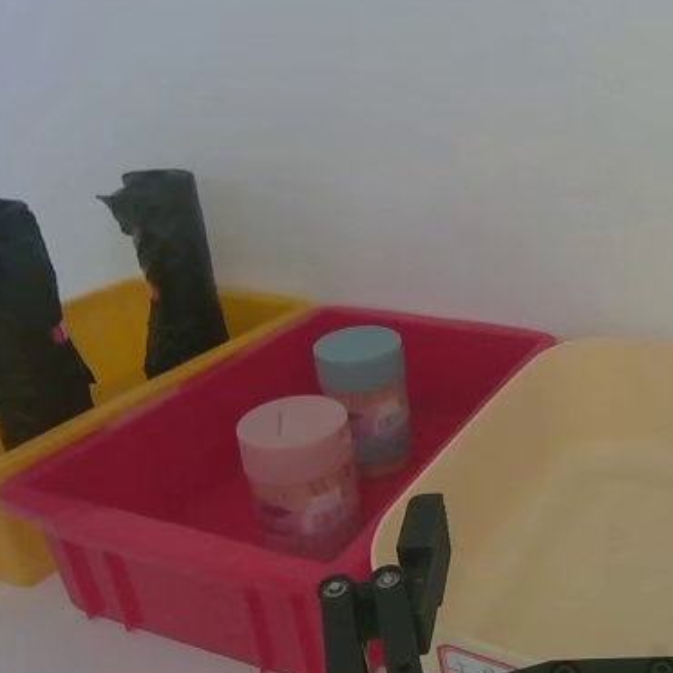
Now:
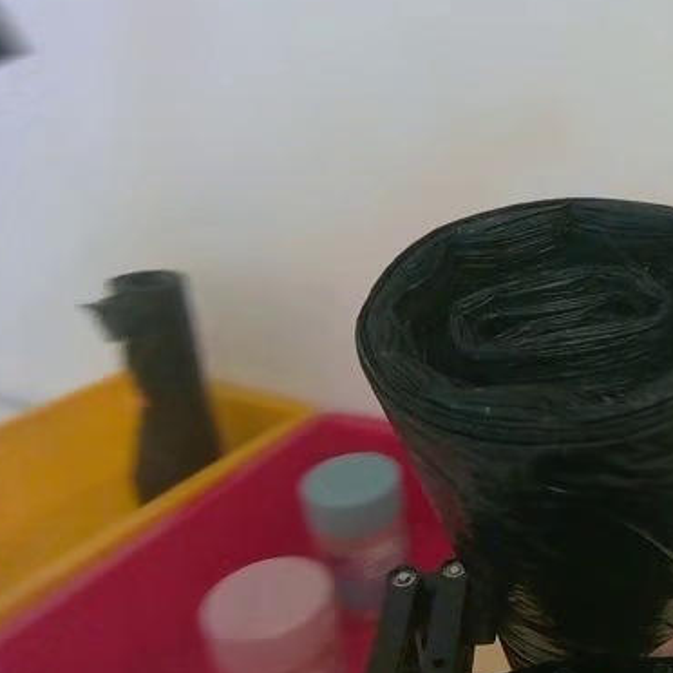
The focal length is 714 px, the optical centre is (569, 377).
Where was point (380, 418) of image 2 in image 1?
[380, 306]
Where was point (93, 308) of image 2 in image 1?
[110, 199]
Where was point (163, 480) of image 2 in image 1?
[173, 361]
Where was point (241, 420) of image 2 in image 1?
[245, 314]
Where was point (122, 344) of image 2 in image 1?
[133, 238]
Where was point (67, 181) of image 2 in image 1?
[69, 96]
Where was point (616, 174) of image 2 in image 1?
[593, 56]
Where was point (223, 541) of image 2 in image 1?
[239, 409]
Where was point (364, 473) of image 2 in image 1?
[372, 337]
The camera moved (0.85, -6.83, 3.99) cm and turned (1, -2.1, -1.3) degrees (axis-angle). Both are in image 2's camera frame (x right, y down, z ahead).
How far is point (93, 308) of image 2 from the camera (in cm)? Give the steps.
In image 1: (110, 199)
Lens distortion: too large to triangulate
Estimated depth: about 40.5 cm
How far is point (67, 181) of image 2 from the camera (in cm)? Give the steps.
In image 1: (69, 96)
Lens distortion: too large to triangulate
Estimated depth: about 49.1 cm
